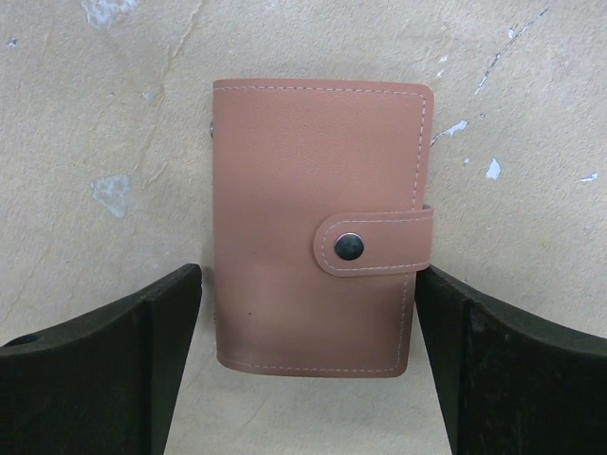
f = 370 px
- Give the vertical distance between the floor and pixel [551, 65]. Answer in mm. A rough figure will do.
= 0
